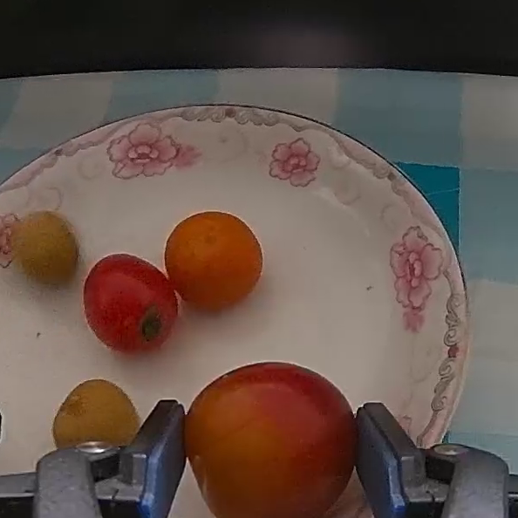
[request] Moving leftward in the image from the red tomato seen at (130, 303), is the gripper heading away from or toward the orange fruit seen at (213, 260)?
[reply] away from
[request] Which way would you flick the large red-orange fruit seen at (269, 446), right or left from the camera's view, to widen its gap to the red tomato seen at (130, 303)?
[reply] right
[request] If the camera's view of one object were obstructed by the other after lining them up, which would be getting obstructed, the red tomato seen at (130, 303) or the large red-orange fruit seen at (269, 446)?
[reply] the red tomato
